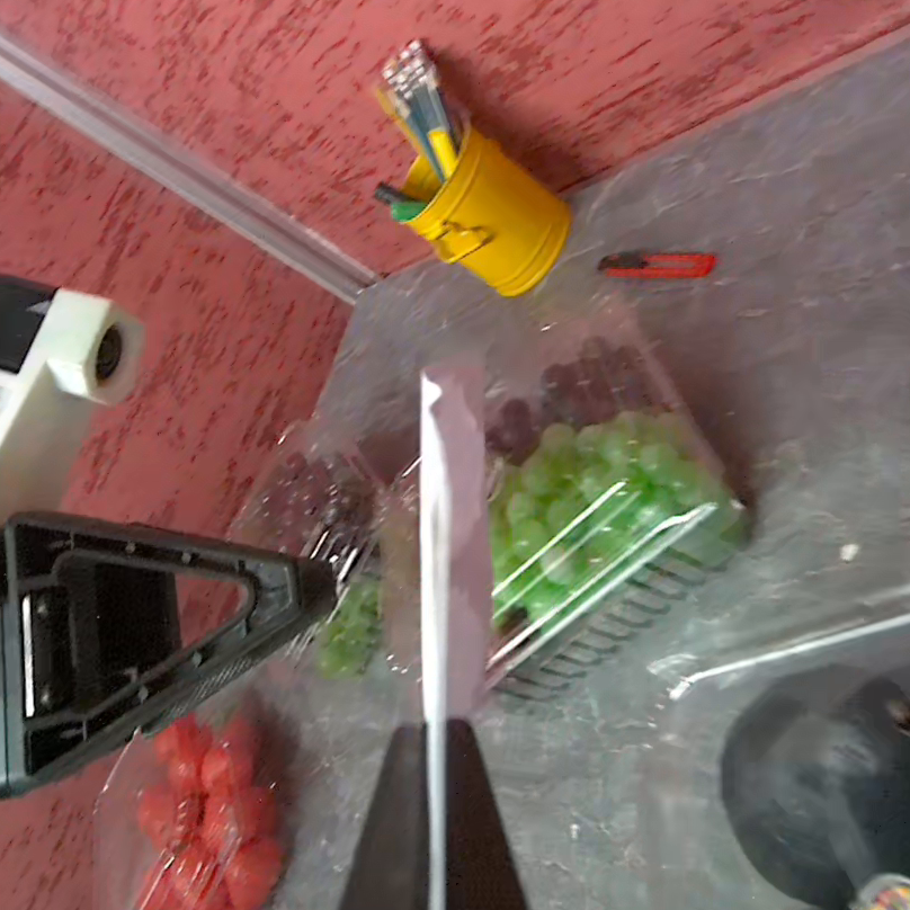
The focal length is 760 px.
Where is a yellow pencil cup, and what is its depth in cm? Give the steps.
Pixel: (494, 223)
Edge pixels: (418, 158), (549, 271)
Size in the image = √((549 − 418)² + (271 − 158)²) = 173 px
True size ≈ 13.7 cm
Depth = focal length × true size / size in the image = 760 × 13.7 / 173 = 60.2 cm
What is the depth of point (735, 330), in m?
0.433
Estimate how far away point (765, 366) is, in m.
0.405
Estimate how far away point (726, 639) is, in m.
0.352
